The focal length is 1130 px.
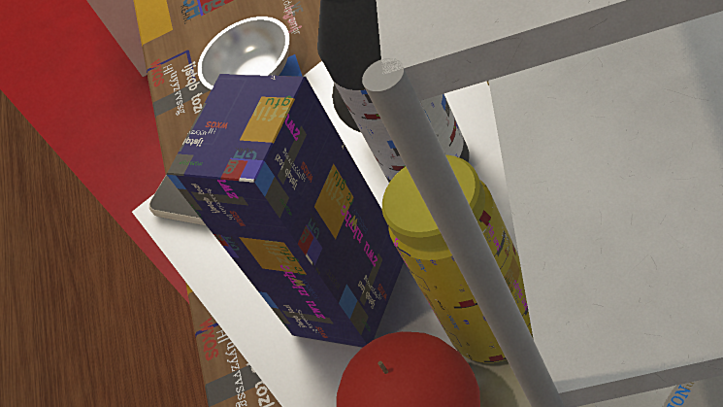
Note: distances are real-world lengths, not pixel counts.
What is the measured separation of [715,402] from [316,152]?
256 mm

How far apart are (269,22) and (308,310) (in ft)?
1.027

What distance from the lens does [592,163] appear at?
0.502 meters

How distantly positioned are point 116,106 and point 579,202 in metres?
1.804

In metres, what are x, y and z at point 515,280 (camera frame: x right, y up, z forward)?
(0.088, -0.044, 0.649)

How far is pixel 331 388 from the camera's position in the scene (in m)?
0.726

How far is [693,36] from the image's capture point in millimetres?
526

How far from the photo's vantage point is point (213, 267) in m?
0.826

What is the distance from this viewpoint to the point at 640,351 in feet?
1.443

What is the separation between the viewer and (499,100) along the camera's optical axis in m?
0.545

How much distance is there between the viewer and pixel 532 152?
0.518m

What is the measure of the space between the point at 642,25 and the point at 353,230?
1.366 feet

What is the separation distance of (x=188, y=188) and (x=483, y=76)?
0.353m

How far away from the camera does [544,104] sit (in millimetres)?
533

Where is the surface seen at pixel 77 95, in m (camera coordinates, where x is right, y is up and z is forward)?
(-0.571, 0.216, 2.261)

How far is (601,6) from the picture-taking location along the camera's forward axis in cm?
29.2

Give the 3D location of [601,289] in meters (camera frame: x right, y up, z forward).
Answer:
(0.098, -0.035, 0.462)

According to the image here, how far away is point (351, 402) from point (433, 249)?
0.100 metres
